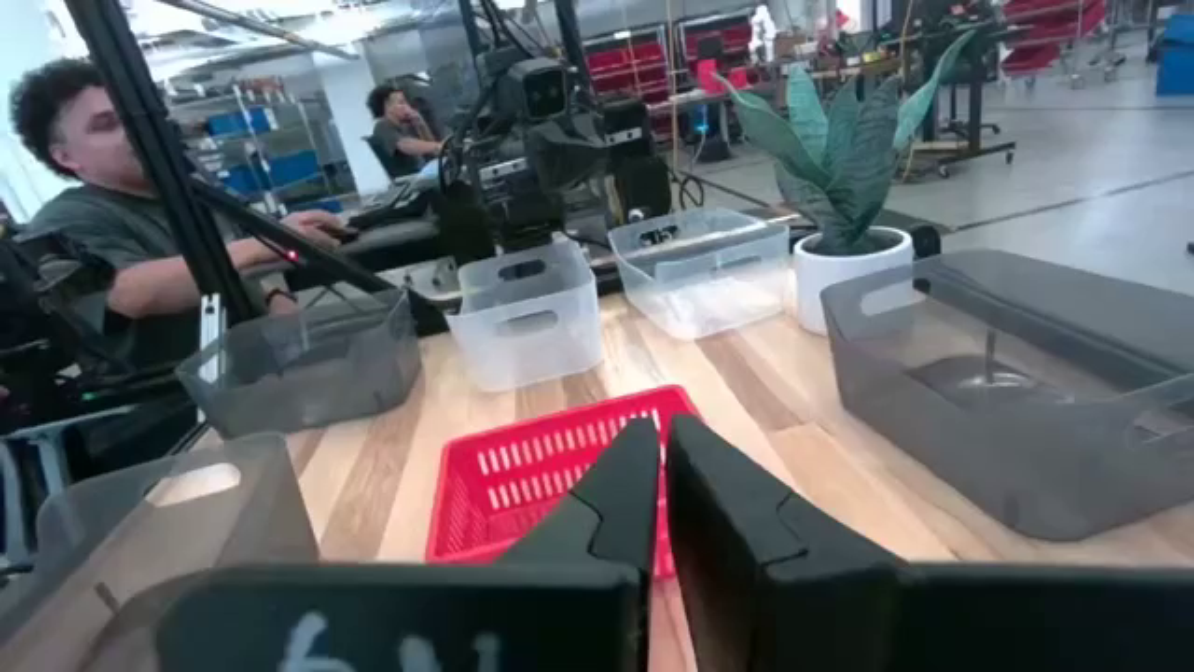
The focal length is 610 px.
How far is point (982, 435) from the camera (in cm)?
29.3
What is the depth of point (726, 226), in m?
0.739
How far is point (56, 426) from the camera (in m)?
0.775
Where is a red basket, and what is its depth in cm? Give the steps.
Pixel: (512, 467)
Opposite edges: (431, 527), (640, 392)
Size in pixels = √((640 - 431)² + (527 - 392)²) = 249 px
Real size ≈ 15.2 cm
Distance from the camera = focal length · real size / size in pixels = 610 · 15.2 / 249 = 37.2 cm
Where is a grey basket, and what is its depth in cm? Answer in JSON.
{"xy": [318, 366], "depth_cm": 56.8}
